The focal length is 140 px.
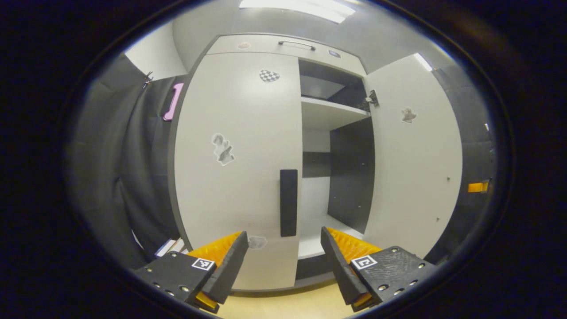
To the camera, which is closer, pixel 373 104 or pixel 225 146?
pixel 225 146

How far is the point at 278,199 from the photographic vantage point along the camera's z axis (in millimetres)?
274

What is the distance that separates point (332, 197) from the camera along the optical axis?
597mm

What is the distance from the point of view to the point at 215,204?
0.247 metres

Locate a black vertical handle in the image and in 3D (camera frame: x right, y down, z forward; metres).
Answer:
(288, 203), at (0.009, 0.084, 0.237)

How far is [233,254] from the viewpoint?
0.309 ft

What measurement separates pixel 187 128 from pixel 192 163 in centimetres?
8.4

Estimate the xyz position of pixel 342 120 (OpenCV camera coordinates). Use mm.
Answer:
(206, -161, 443)

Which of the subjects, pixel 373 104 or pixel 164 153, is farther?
pixel 164 153

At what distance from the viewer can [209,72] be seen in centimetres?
24.7

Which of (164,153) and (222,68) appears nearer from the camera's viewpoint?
(222,68)

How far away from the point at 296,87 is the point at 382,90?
26.0 centimetres

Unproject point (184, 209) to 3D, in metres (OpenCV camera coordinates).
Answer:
(-0.209, 0.118, 0.232)

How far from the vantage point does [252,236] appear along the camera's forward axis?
26.0cm

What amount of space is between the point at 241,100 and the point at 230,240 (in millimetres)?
281

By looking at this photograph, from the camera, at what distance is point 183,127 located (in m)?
0.235

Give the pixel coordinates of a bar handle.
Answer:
[297, 44]

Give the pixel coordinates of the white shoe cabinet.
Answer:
(270, 43)

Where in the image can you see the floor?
(288, 303)

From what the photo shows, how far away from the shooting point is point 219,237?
245 mm

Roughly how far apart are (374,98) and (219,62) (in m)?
0.451
